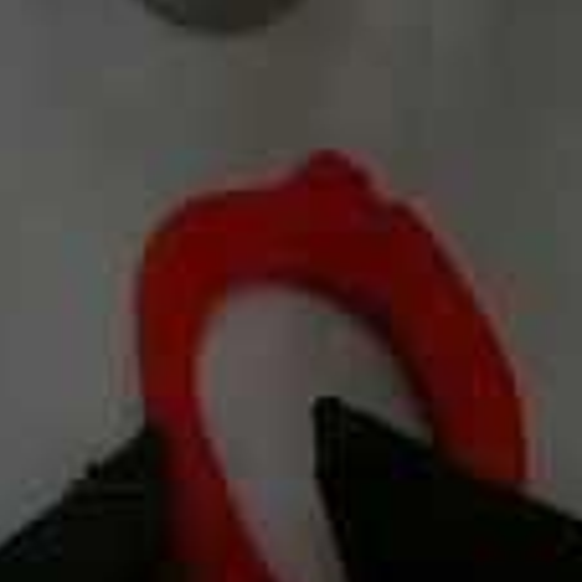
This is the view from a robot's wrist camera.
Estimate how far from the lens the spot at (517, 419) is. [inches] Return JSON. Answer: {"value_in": 6.5}
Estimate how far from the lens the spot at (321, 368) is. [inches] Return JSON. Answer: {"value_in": 6.4}
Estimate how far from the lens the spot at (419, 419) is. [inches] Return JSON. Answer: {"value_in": 6.5}
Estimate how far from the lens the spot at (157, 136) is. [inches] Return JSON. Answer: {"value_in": 6.6}
